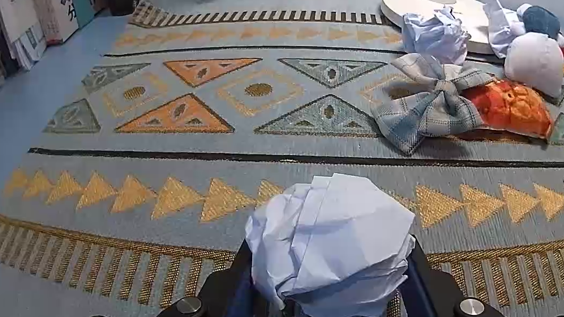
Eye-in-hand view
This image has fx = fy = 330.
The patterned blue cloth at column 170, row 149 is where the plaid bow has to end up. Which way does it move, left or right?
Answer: left
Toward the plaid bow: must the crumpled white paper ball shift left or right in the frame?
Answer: right
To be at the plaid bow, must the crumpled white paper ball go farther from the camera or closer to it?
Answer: farther
